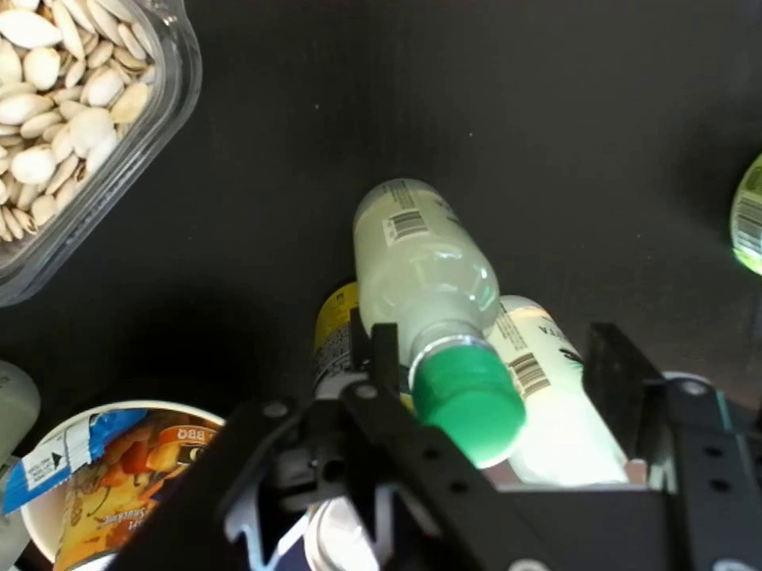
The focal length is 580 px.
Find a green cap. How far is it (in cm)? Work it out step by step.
Pixel: (467, 399)
Opposite edges: (425, 360), (517, 435)
Size in pixels = sqrt((517 - 425)**2 + (435 - 360)**2) = 119 px
True size ~ 2.9 cm
Depth = focal length * true size / size in pixels = 580 * 2.9 / 119 = 14.1 cm
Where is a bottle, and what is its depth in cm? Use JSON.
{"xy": [424, 272], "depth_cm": 18.2}
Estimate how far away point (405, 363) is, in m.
0.166
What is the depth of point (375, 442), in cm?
10.0
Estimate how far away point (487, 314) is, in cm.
18.0
